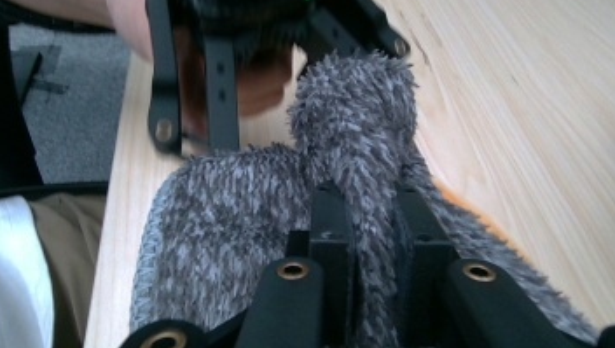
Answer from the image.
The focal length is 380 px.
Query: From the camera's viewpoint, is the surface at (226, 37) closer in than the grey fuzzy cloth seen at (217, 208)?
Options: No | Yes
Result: No
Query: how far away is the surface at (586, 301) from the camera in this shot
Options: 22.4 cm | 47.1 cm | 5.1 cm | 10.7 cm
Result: 22.4 cm
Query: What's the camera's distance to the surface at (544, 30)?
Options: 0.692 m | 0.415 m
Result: 0.415 m
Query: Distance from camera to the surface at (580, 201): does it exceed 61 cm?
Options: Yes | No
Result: No
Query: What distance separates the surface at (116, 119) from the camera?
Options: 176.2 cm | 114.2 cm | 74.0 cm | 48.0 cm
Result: 114.2 cm
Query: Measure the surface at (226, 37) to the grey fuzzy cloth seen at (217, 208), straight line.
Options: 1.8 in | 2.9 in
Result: 2.9 in
